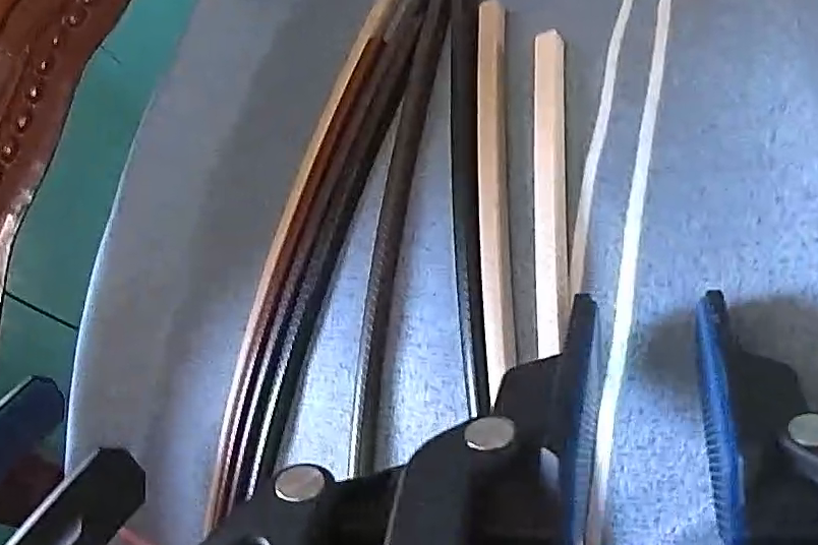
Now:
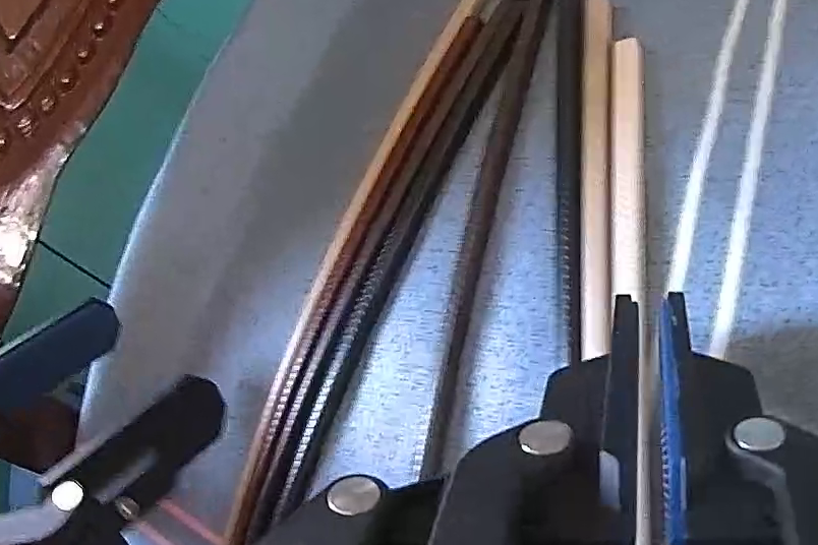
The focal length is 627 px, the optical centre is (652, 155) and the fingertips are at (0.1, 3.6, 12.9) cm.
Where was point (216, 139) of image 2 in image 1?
[155, 187]
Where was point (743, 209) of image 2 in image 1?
[635, 208]
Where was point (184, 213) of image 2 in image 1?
[134, 262]
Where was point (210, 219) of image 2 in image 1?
[161, 265]
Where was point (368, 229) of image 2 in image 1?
[290, 264]
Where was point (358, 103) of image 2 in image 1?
[278, 137]
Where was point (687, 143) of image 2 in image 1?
[581, 143]
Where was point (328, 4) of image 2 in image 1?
[248, 40]
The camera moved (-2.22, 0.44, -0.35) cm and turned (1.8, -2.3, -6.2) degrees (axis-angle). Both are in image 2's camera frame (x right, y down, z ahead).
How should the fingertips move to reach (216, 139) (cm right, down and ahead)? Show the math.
Same point in image 1: (155, 187)
Lens distortion: too large to triangulate
Depth ≈ 21.9 cm
Right of the camera ≈ -18.5 cm
Down from the camera ≈ -0.7 cm
Offset = (right, down, depth) − fingertips = (-18.5, -0.7, 21.9) − (0.1, 3.6, 12.9) = (-18.6, -4.3, 9.0) cm
Would the fingertips close on that exact spot? no
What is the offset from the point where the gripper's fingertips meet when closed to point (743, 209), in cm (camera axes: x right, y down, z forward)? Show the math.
Same point in image 1: (635, 208)
Lens distortion: small
With the camera's turn undone = (635, 208) rotated by (-1.8, 2.3, 6.2) degrees = (653, 227)
Shift in x = 653 − 743 = -90 px
Pixels from centre = 653 − 652 = 1 px
Depth = (focal length × move right − pixels from centre × move ahead) / shift = (627 × (-2.22) − 1 × (-0.35)) / (-90) = (-1391.94 − (-0.35)) / (-90) = -1391.59 / (-90) = 15.5 cm
Right of the camera = (x − centre x) × depth / focal length = (743 − 652) × 15.5 / 627 = 2.2 cm
Down from the camera = (y − centre y) × depth / focal length = (209 − 155) × 15.5 / 627 = 1.3 cm
Offset = (right, down, depth) − fingertips = (2.2, 1.3, 15.5) − (0.1, 3.6, 12.9) = (2.1, -2.3, 2.6) cm
Would the fingertips close on that exact spot? no
